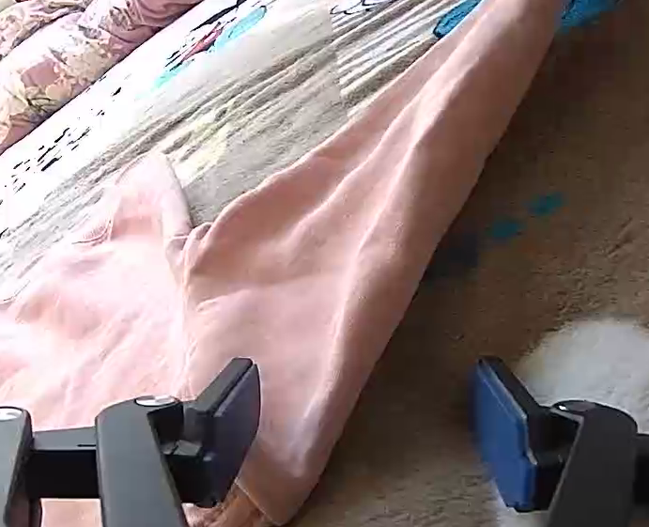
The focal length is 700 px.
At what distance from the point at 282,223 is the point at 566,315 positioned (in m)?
0.097

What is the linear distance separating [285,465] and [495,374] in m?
0.048

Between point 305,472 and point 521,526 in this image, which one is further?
point 305,472

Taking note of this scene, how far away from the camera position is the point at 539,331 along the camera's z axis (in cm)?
13.8

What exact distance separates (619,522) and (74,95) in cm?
150.5

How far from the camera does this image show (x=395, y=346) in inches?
6.11

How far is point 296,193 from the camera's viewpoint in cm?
20.9

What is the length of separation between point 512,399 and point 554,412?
1.1 centimetres

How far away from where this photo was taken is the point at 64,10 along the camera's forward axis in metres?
1.555

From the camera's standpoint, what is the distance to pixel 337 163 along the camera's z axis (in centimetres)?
20.9

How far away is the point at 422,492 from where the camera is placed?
12.7 centimetres

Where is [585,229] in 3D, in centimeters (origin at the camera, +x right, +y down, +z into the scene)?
(6.0, -0.7, 15.2)

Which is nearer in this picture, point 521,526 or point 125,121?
point 521,526

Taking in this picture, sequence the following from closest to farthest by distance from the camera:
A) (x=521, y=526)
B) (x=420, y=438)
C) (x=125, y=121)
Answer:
(x=521, y=526), (x=420, y=438), (x=125, y=121)

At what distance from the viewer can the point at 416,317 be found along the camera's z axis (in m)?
0.158

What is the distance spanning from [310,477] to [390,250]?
5.2 centimetres

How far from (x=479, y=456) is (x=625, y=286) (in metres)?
0.045

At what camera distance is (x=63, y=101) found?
1.407 m

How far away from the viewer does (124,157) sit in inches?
20.66

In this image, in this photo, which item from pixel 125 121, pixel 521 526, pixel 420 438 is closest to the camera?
pixel 521 526

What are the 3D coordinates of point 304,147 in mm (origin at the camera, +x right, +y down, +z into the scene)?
(-9, -51, 303)

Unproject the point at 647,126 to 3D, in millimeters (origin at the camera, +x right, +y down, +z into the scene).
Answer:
(83, -34, 163)
